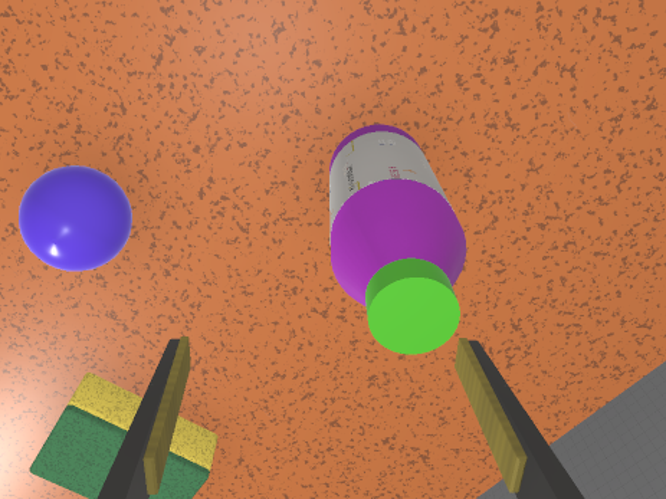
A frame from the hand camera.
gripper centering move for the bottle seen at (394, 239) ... right 2.9 cm / up 0.3 cm
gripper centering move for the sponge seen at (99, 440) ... left 13.1 cm / down 18.0 cm
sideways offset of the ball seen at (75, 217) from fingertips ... left 11.4 cm
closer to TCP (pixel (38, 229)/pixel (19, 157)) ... pixel (38, 229)
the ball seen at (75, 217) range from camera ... 27.9 cm
